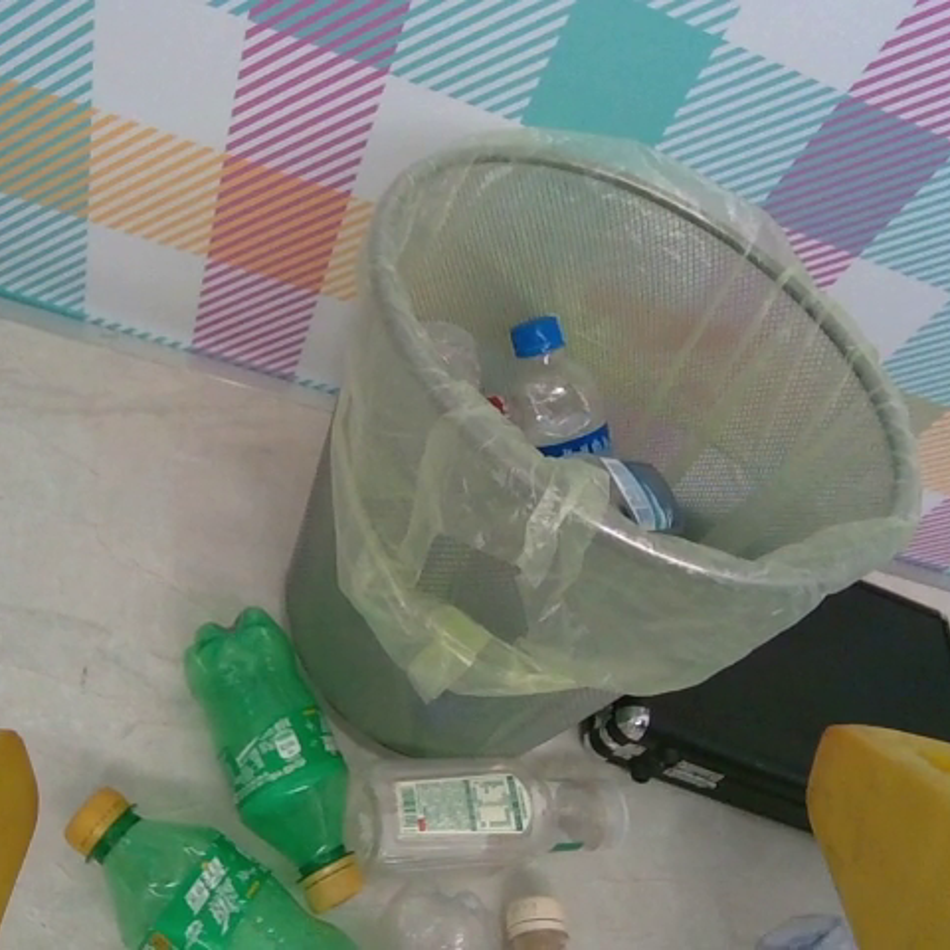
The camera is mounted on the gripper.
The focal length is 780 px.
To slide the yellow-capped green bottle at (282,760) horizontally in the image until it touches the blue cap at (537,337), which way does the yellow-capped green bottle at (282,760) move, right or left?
right
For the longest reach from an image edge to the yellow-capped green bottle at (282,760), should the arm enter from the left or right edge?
right
